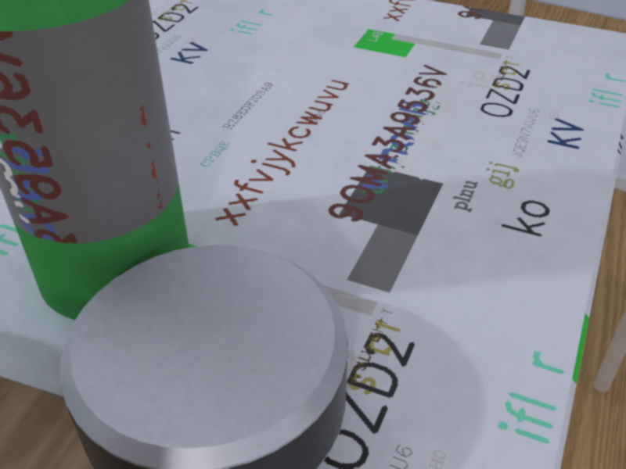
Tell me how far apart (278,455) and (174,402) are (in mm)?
31

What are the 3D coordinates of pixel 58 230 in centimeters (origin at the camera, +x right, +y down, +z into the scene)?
(-8.3, -0.1, 23.0)

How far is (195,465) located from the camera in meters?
0.179

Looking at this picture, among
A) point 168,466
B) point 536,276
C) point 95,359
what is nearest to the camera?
point 168,466

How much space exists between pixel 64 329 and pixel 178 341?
0.074 metres

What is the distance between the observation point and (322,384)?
195mm

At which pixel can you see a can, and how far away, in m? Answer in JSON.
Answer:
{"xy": [208, 364], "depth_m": 0.199}

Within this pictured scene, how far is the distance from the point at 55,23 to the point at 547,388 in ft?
0.621

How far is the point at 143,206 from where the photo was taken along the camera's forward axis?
0.236 m

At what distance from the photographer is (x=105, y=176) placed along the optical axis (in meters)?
0.220

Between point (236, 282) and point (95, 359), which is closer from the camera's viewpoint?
point (95, 359)

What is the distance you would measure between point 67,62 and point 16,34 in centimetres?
1.4

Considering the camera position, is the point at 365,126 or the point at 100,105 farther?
the point at 365,126

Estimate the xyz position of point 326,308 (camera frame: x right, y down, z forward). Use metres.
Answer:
(0.004, 0.023, 0.215)

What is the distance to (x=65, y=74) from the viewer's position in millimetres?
195

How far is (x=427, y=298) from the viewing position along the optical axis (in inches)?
10.58

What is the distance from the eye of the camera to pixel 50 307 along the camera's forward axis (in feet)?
0.873

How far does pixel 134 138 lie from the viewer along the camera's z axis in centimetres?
22.0
